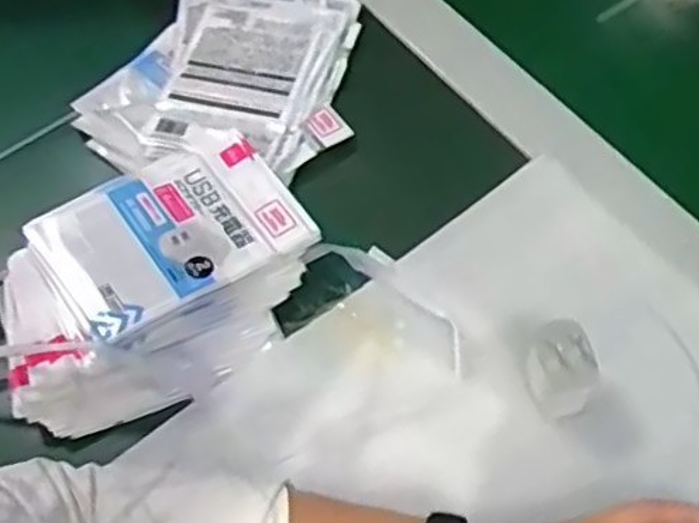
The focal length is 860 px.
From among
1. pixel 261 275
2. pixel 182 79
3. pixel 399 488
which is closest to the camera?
pixel 399 488

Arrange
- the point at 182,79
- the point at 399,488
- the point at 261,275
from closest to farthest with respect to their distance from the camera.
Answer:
the point at 399,488, the point at 261,275, the point at 182,79

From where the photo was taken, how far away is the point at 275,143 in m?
0.602

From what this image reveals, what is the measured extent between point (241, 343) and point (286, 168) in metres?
0.133

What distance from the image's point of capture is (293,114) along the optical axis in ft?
2.005

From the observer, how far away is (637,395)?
0.501 meters

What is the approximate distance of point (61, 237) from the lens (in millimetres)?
528

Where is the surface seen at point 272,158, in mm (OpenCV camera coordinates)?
(-53, -71, 599)

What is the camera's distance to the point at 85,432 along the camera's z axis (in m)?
0.522

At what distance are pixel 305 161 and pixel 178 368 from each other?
0.172m

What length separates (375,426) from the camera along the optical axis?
1.629ft

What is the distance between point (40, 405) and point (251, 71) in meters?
0.279

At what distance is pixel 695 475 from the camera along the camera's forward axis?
1.574 ft

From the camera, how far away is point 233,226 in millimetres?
541

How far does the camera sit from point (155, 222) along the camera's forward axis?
1.765 ft

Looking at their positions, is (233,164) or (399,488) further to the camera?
(233,164)

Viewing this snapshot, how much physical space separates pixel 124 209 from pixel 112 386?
10.9 cm

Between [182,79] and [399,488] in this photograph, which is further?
[182,79]

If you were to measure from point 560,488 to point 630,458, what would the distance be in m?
0.045

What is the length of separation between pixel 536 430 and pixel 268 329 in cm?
17.5

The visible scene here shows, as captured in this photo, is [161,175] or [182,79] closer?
[161,175]

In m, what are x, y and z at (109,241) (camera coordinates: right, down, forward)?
(-0.146, -0.012, 0.526)

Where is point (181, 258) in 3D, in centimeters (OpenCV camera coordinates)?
(-10.3, -0.2, 53.1)
